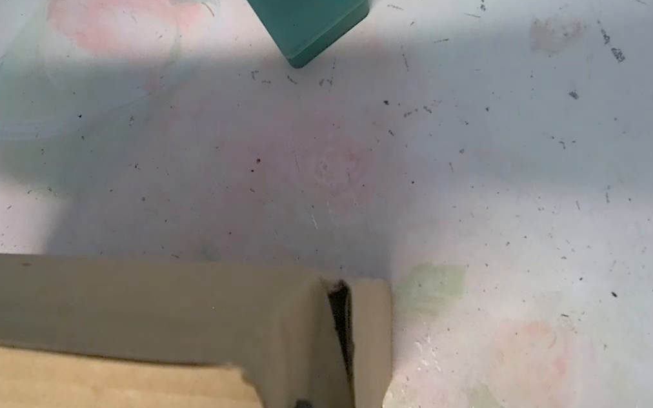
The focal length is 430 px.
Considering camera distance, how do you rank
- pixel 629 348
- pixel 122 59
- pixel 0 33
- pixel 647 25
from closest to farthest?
pixel 629 348 < pixel 647 25 < pixel 122 59 < pixel 0 33

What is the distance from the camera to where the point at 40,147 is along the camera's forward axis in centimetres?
35.3

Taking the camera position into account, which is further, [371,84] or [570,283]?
[371,84]

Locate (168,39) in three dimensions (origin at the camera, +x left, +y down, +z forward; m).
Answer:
(0.132, -0.128, 0.343)

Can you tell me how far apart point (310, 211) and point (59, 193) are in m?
0.216

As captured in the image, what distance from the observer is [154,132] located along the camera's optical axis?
13.03 inches

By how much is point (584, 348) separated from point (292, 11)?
10.04 inches

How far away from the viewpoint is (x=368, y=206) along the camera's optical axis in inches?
11.25

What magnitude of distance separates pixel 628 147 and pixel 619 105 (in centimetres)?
2.4

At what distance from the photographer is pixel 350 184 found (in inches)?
11.45

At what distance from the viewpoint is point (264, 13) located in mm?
301

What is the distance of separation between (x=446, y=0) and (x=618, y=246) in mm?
173

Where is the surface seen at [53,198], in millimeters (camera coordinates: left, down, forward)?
(228, -4, 341)

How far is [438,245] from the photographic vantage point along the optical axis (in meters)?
0.273

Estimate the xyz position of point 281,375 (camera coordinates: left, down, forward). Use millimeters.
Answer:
(10, 31, 88)

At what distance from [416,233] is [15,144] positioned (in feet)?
1.143

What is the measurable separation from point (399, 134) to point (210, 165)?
0.449 feet

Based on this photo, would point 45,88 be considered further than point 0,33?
No

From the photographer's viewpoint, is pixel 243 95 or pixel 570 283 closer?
pixel 570 283

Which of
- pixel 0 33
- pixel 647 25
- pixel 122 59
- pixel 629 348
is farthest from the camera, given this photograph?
pixel 0 33

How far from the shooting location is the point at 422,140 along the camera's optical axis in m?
0.286

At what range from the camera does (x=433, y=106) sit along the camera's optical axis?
28.8 cm

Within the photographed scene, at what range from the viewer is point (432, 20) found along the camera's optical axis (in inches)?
11.71
